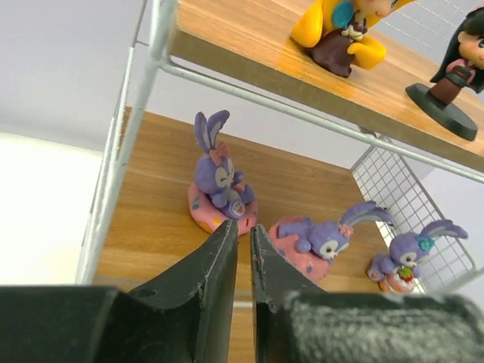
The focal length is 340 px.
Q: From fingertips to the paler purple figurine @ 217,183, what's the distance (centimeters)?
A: roughly 11.0 cm
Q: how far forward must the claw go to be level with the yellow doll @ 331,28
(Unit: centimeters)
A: roughly 5.7 cm
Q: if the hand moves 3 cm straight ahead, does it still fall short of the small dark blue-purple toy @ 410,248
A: yes
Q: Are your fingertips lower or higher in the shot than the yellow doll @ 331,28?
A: lower
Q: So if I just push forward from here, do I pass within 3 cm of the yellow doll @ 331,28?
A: no
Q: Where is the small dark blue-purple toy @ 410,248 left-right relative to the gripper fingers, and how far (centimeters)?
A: 14.1 cm right
